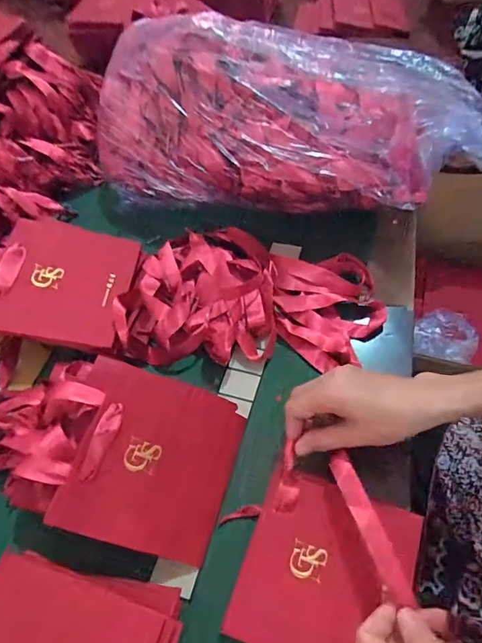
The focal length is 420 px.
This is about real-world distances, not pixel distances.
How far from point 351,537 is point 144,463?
19.4 cm

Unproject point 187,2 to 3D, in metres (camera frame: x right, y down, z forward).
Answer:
(-0.084, -0.515, 0.703)

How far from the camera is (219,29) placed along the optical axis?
470 millimetres

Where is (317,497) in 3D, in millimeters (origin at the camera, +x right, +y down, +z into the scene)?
(71, 161, 378)

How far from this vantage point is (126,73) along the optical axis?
51.7cm

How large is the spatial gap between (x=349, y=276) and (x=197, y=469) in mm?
283

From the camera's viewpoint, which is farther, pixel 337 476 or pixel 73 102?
pixel 73 102

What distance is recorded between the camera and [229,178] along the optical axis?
0.495 meters

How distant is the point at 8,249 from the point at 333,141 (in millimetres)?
374

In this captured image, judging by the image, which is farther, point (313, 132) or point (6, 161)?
point (6, 161)

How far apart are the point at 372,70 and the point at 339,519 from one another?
464 mm

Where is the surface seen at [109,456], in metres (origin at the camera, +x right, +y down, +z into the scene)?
(-0.110, 0.115, 0.363)

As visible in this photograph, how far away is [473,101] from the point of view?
46.2cm

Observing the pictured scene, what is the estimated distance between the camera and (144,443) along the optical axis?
1.245 ft

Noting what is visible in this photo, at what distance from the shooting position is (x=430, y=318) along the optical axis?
27.50 inches

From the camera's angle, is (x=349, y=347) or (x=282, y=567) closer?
(x=282, y=567)

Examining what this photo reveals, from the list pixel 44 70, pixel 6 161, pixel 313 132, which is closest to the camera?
pixel 313 132

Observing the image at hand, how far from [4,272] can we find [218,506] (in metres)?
0.333

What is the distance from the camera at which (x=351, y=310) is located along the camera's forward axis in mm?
482

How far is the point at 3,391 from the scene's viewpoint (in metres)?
0.469

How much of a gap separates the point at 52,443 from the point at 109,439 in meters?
0.043

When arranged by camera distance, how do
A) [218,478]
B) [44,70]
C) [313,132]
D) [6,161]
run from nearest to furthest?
[218,478]
[313,132]
[6,161]
[44,70]

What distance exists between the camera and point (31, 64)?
61.8cm
